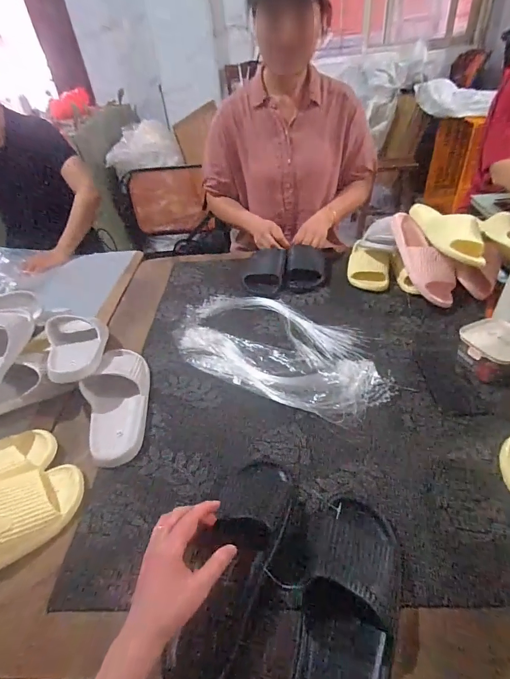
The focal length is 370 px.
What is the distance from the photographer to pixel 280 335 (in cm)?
82.3

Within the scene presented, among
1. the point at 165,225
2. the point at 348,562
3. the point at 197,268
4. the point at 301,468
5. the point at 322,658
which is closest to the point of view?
the point at 322,658

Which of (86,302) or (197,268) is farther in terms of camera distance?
(86,302)

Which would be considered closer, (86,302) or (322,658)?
(322,658)

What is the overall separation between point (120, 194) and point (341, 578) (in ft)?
8.49

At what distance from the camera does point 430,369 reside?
72.4 centimetres

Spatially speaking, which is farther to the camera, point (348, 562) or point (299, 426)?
point (299, 426)

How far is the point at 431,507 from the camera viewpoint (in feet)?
1.68

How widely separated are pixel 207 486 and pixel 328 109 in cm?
100.0

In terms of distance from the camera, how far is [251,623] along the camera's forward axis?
1.357 feet

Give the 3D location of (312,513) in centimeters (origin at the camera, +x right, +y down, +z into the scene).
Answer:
(7.7, 23.4, 49.7)

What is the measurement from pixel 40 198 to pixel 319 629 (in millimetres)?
1643

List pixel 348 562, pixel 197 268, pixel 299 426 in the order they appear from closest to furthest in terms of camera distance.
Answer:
pixel 348 562
pixel 299 426
pixel 197 268

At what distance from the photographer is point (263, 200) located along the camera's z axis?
1103 mm

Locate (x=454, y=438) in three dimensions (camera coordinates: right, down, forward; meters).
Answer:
(0.325, 0.161, 0.602)

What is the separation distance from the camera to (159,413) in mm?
683

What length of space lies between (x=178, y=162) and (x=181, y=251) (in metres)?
1.21

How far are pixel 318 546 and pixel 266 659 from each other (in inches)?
5.00

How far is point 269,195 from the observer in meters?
1.09

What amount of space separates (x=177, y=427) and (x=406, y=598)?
16.29 inches

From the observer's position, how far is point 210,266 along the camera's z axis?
1.02 meters

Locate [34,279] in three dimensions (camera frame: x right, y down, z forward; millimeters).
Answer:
(-680, -186, 1137)

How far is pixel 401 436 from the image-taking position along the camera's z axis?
611mm
